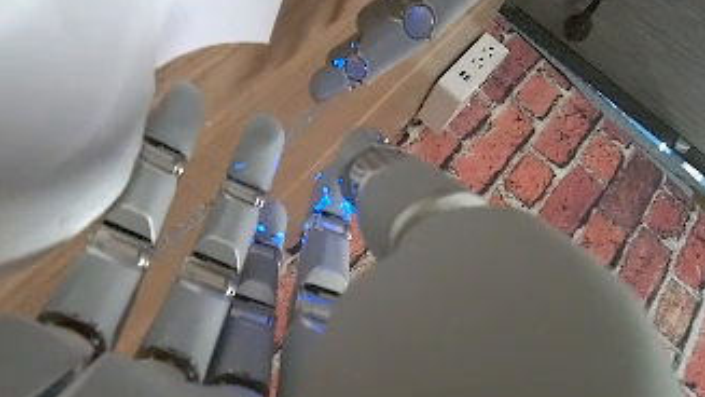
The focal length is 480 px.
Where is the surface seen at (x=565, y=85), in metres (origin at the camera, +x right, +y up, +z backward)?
(0.359, 0.171, -0.930)

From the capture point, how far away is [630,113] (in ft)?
6.066

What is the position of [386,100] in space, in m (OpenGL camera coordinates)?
(0.032, 0.093, -0.543)

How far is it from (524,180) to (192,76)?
67.1 cm

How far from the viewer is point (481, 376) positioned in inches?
1.95

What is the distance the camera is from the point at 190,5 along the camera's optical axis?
175 mm

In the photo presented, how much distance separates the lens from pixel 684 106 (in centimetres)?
177.2

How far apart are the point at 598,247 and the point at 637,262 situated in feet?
0.214

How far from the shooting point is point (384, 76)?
18.47 inches

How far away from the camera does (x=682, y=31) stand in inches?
65.49

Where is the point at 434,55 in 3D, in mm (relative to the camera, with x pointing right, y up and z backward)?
(87, 145, -591)

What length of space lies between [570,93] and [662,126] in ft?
3.730

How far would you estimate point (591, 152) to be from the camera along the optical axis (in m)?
0.866

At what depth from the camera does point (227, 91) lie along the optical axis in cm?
23.4

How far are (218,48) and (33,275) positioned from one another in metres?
0.118

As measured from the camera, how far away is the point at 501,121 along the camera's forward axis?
2.749 ft

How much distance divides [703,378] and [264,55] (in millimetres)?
773
